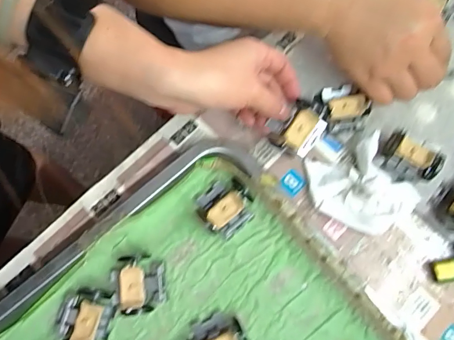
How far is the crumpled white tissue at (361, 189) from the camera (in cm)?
35.8
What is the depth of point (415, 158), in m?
0.351
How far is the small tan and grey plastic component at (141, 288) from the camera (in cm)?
33.3
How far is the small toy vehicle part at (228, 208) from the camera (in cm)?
34.7
